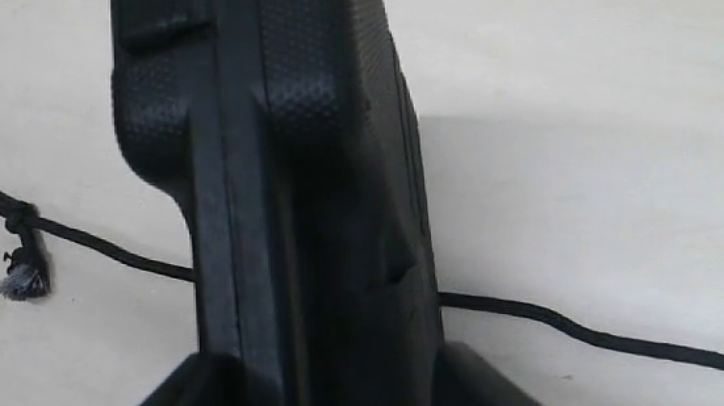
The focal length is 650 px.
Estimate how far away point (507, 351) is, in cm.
30.1
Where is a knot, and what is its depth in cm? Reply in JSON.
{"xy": [21, 213], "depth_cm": 41.4}
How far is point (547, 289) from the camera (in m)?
0.30
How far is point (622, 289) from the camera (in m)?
0.28
